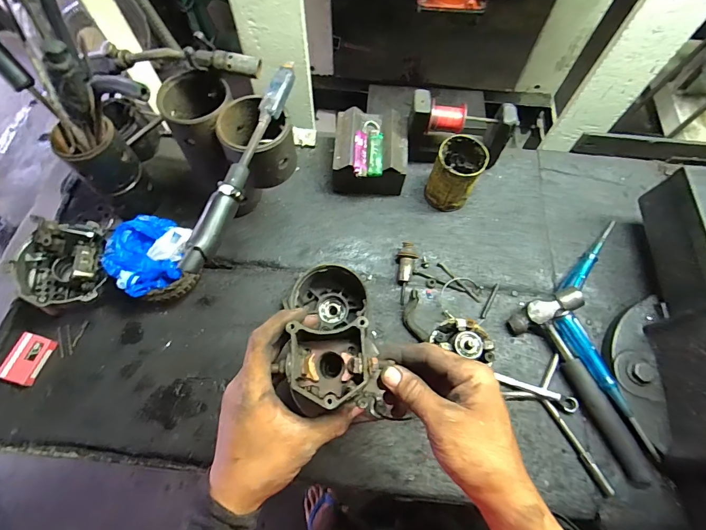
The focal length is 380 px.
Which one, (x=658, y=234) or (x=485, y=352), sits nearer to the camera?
(x=485, y=352)

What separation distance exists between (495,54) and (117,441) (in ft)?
7.077

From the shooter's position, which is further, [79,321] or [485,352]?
[79,321]

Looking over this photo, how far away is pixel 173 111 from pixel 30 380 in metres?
0.438

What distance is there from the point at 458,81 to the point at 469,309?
1.846m

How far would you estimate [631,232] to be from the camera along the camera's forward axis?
0.683 metres

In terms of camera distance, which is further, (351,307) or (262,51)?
(262,51)

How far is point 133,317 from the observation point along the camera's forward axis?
1.967ft

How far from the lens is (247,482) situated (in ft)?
1.010

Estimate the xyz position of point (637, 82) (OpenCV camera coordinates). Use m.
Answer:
(0.535, -0.345, 0.700)

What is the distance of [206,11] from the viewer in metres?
1.716

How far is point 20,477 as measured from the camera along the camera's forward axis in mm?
1238

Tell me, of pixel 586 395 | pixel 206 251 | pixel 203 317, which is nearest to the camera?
pixel 206 251

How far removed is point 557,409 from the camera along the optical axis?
54.2 cm

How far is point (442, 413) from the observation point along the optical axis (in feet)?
0.954

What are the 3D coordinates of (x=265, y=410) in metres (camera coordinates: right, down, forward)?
(-0.072, 0.117, 0.318)

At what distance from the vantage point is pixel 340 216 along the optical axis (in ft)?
2.172

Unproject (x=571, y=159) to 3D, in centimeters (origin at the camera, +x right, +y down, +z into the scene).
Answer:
(41.6, -20.4, 71.9)

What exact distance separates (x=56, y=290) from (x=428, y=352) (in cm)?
57.4

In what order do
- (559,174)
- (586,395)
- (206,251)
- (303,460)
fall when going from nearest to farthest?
(303,460) → (206,251) → (586,395) → (559,174)

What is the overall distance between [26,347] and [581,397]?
2.616 feet

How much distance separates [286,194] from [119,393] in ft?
1.311

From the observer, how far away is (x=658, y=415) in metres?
0.520
